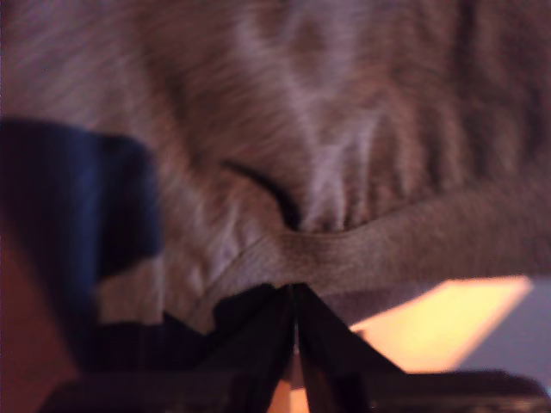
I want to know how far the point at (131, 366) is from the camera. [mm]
121 mm
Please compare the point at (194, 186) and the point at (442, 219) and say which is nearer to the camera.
the point at (194, 186)
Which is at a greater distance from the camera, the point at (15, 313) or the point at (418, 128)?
the point at (418, 128)
